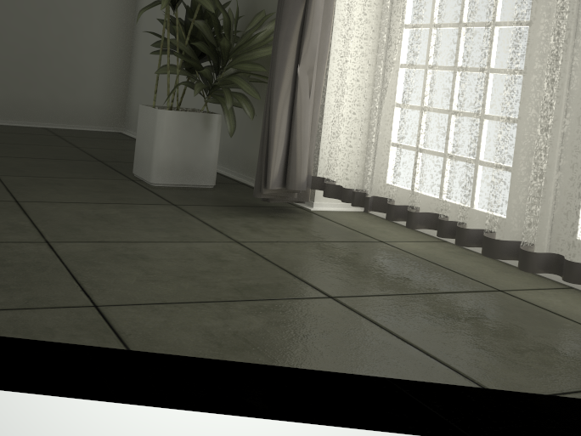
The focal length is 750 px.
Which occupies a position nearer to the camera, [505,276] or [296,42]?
[505,276]

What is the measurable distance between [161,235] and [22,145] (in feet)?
7.39

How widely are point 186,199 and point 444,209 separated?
1189mm

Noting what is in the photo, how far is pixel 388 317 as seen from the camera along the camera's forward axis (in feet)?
6.21

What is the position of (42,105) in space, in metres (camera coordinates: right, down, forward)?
(-1.88, -0.84, 5.52)

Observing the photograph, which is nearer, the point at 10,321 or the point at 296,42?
the point at 10,321

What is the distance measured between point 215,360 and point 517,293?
988mm

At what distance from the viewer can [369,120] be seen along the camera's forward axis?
2822 mm

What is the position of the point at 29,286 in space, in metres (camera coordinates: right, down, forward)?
(-0.62, 0.16, 1.78)

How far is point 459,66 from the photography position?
247cm

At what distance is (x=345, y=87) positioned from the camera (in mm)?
2946

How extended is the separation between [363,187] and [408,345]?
48.4 inches

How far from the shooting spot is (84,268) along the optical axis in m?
1.98

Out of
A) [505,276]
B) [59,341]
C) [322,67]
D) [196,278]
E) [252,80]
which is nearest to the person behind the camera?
[59,341]

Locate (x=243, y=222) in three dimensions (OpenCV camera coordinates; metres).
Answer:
(-0.18, 0.02, 2.84)

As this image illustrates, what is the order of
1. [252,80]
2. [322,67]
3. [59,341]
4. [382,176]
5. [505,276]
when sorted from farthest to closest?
[252,80], [322,67], [382,176], [505,276], [59,341]

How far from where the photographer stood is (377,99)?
9.22ft

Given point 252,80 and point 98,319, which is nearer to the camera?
point 98,319

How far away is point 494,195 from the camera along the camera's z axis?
2.22 metres

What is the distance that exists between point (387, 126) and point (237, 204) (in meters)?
0.80

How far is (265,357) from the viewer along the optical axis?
153cm

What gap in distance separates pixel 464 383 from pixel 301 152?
1.57 metres

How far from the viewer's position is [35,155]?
3967 mm
